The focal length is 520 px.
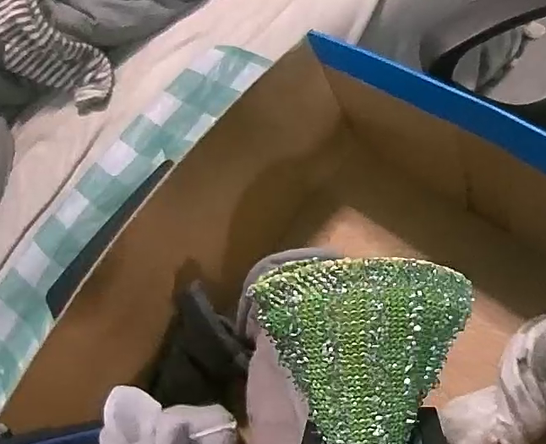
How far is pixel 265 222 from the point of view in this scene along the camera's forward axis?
1.083 feet

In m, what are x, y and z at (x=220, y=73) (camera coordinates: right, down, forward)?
(-0.051, -0.136, 0.463)

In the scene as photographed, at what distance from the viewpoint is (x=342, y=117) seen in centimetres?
32.9

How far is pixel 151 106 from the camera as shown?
477 millimetres

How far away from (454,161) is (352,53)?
7.9 cm

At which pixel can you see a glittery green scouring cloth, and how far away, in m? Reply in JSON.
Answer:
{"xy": [366, 390], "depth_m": 0.099}

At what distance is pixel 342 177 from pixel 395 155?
4.6cm

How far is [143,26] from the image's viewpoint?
98.6 centimetres

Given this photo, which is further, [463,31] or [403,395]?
[463,31]

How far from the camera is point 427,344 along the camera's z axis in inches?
3.98

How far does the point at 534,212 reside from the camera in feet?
0.789

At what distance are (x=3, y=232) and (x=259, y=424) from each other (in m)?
0.883

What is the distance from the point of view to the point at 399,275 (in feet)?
0.328

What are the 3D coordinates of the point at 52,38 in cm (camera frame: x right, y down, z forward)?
(-44.4, -36.8, 92.7)

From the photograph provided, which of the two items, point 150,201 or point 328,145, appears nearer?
point 150,201

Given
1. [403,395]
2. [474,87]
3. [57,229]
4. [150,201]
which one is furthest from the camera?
[474,87]

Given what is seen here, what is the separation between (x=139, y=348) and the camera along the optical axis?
0.302 meters

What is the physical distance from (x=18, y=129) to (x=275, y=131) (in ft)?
3.305
